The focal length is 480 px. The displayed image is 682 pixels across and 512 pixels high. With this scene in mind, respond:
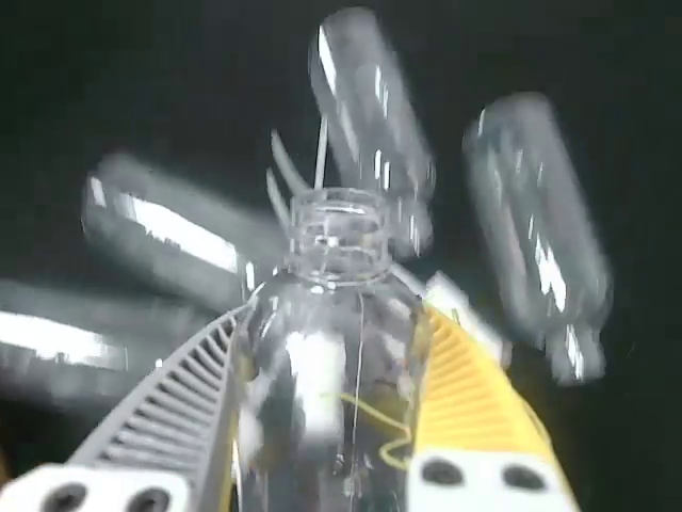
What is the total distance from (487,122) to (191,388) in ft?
0.784

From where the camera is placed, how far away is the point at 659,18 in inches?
12.33

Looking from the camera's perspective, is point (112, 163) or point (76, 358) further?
point (112, 163)

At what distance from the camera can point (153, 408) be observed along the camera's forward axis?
90 millimetres

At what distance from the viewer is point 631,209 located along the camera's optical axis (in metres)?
0.248

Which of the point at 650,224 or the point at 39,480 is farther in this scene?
the point at 650,224

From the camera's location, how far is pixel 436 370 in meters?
0.106

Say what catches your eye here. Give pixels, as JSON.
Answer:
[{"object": "clear bottle", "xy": [330, 395]}]

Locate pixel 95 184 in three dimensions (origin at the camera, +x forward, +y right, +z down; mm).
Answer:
(281, -134, -38)

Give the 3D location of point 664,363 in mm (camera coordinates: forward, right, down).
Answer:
(211, 146, 49)

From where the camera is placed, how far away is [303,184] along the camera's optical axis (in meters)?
0.270

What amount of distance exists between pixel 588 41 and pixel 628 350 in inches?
7.93

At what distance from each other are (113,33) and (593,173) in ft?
1.065

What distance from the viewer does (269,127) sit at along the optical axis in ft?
0.958

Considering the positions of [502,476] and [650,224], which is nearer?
[502,476]

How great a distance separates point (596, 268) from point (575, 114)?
114mm

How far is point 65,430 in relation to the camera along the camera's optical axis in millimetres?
213

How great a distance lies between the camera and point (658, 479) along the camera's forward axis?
18.9 centimetres
